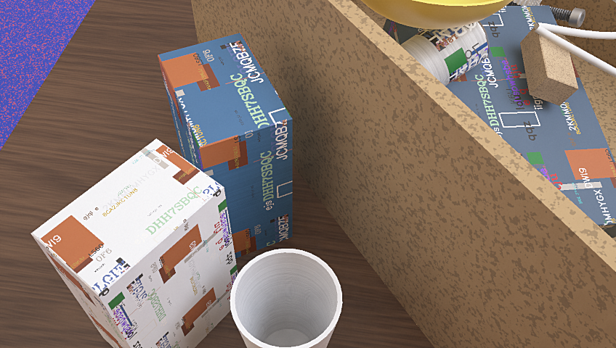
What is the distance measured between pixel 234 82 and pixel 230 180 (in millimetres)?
71

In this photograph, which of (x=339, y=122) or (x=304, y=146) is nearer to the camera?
(x=339, y=122)

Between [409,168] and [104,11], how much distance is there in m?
0.507

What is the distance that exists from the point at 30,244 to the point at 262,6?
29.3 centimetres

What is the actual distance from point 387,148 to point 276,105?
0.083 metres

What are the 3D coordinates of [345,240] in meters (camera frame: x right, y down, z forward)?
(0.034, 0.060, 0.513)

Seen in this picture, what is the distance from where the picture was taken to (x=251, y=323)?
41.0 centimetres

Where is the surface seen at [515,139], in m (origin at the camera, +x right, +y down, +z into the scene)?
(0.182, -0.030, 0.498)

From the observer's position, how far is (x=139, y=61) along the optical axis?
0.652 meters

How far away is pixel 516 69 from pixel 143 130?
0.375 meters

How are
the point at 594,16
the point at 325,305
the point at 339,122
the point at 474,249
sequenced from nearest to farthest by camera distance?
the point at 474,249 < the point at 325,305 < the point at 339,122 < the point at 594,16

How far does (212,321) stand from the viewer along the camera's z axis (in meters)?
0.450

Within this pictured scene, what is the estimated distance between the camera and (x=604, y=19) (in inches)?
25.09

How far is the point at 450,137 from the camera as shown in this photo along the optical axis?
0.316m

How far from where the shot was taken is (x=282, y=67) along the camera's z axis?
481mm

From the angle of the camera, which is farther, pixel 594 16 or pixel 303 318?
pixel 594 16

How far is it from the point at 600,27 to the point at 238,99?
469 millimetres

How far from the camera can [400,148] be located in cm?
36.8

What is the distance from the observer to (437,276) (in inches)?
15.69

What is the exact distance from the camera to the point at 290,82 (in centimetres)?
47.9

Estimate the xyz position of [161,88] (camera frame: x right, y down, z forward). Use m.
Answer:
(-0.162, -0.094, 0.627)

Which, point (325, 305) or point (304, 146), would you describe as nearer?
point (325, 305)

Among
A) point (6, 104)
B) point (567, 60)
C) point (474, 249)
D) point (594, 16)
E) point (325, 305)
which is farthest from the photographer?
point (6, 104)
